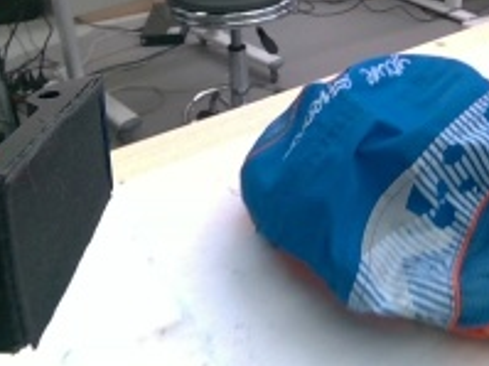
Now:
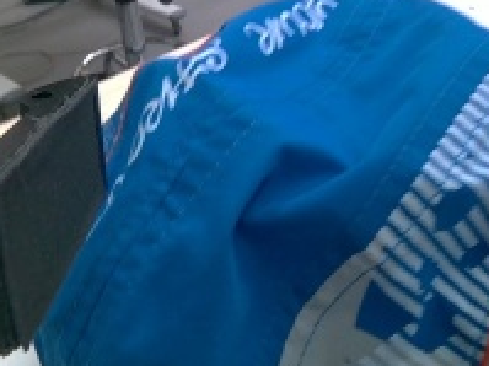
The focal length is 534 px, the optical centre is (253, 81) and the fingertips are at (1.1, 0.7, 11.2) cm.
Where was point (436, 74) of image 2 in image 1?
[450, 102]
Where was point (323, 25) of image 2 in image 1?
[401, 72]
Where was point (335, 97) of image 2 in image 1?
[404, 105]
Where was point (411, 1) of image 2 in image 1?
[453, 63]
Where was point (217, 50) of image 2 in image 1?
[347, 79]
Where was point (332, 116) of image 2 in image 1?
[399, 114]
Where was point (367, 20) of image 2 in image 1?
[426, 71]
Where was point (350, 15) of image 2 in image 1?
[417, 68]
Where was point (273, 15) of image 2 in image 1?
[374, 65]
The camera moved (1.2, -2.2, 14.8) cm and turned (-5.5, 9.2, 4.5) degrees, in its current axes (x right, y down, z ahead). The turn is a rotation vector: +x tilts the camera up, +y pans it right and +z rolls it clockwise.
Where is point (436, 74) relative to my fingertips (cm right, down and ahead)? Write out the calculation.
In image 1: (450, 102)
Lens distortion: small
Corrected for the turn = (450, 102) rotated by (5.5, -9.2, -4.5) degrees = (357, 39)
Shift in x = 357 − 436 = -79 px
Pixels from centre = 357 − 253 = 104 px
Depth = (focal length × move right − pixels from centre × move ahead) ÷ shift = (534 × 1.2 − 104 × 14.8) ÷ (-79) = (640.8 − 1539.2) ÷ (-79) = -898.4 ÷ (-79) = 11.4 cm
Right of the camera = (x − centre x) × depth ÷ focal length = (436 − 253) × 11.4 ÷ 534 = 3.9 cm
Down from the camera = (y − centre y) × depth ÷ focal length = (74 − 81) × 11.4 ÷ 534 = -0.1 cm
Offset = (right, down, depth) − fingertips = (3.9, -0.1, 11.4) − (1.1, 0.7, 11.2) = (2.8, -0.8, 0.2) cm
Would the fingertips close on that exact spot? maybe
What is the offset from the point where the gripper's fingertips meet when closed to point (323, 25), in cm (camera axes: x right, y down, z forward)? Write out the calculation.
In image 1: (401, 72)
Lens distortion: small, but the shift is too small to rely on once the turn is undone
Depth ≈ 15.5 cm
Right of the camera = (x − centre x) × depth ÷ focal length = (323 − 253) × 15.5 ÷ 534 = 2.0 cm
Down from the camera = (y − centre y) × depth ÷ focal length = (25 − 81) × 15.5 ÷ 534 = -1.6 cm
Offset = (right, down, depth) − fingertips = (2.0, -1.6, 15.5) − (1.1, 0.7, 11.2) = (0.9, -2.3, 4.3) cm
Would the fingertips close on that exact spot? no
